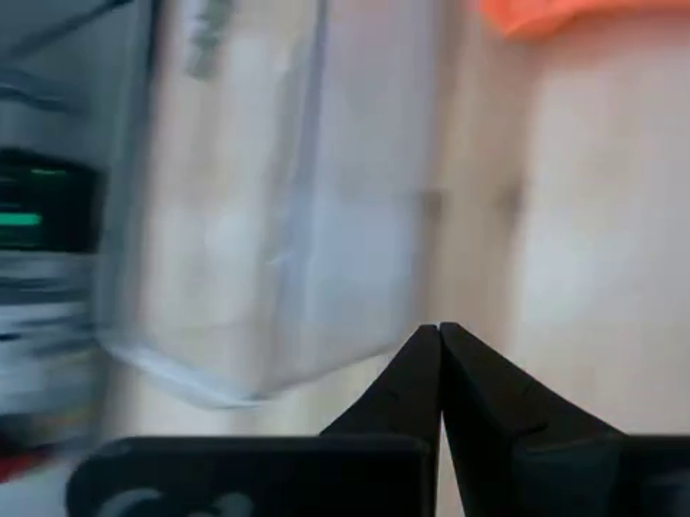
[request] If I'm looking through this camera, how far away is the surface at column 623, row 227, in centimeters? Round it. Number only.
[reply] 19
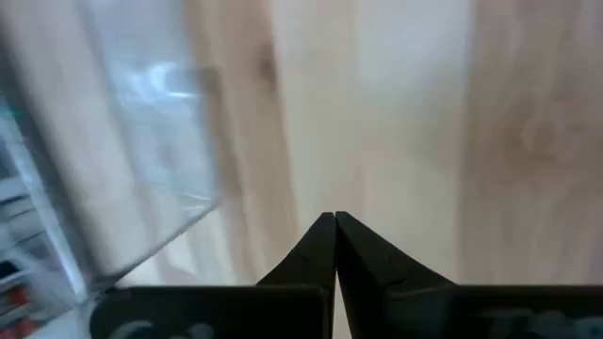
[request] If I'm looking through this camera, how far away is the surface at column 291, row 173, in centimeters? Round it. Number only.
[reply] 17
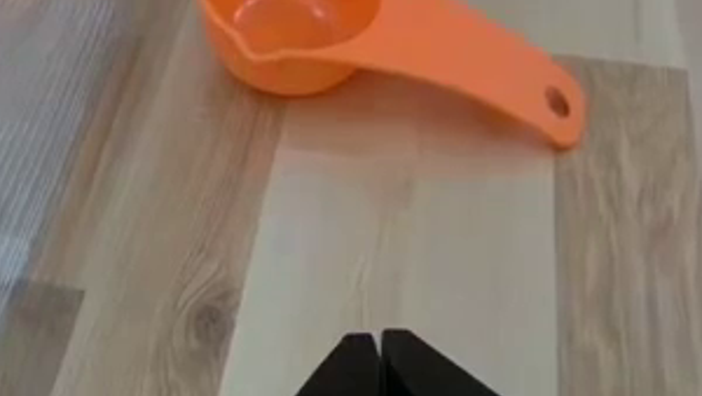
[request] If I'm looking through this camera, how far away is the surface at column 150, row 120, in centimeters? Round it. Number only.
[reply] 24
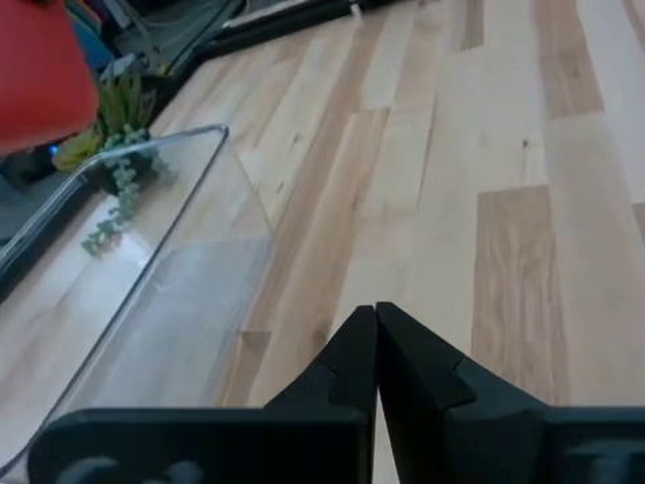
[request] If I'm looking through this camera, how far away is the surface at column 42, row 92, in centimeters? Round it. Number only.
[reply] 14
